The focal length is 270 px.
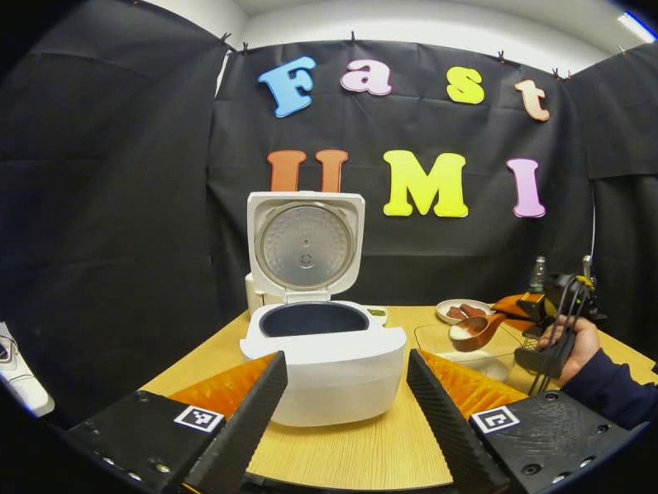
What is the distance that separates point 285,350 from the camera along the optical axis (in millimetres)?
284

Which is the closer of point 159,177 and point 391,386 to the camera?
point 391,386

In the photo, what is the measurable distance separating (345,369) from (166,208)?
82.2 centimetres

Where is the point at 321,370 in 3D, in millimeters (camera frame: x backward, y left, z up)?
(-266, 12, -156)

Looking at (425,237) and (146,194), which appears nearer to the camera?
(146,194)

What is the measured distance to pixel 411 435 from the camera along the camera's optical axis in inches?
10.35

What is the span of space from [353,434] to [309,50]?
4.648 ft

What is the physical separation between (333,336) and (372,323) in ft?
0.403

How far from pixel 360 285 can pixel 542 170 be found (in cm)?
95.5

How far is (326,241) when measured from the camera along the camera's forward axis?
0.513 m

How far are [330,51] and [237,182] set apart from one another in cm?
76.6

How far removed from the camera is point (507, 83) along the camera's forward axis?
766 millimetres

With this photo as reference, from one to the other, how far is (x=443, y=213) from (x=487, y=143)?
38.6 cm

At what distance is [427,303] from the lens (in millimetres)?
936

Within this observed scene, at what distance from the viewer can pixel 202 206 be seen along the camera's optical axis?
913mm

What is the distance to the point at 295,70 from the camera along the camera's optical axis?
0.880 m

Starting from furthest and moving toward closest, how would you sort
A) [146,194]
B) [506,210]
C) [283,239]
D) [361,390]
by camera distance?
1. [506,210]
2. [146,194]
3. [283,239]
4. [361,390]

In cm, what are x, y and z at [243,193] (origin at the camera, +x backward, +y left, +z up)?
(-95.1, 32.9, 22.8)

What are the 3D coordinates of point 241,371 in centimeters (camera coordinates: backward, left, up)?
(-11.8, 4.7, -7.2)

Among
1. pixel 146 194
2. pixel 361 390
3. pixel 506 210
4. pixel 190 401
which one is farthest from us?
pixel 506 210

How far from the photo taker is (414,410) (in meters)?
0.321

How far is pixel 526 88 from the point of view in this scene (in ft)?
2.452

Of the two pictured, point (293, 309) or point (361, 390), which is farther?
point (293, 309)
